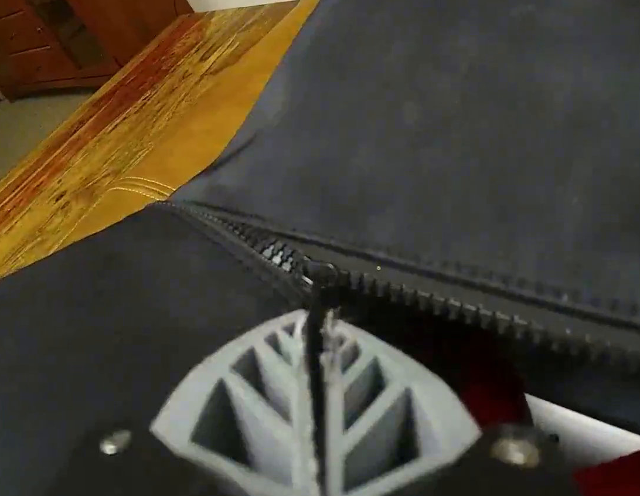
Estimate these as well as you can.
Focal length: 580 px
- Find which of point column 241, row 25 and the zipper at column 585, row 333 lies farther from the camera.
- Point column 241, row 25
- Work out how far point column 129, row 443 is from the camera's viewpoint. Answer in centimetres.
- About 7.3 cm
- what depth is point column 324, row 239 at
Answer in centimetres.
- About 13.6 cm
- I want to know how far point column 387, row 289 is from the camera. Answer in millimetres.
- About 121 mm
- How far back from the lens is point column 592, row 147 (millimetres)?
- About 108 mm
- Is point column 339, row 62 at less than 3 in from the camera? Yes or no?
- No
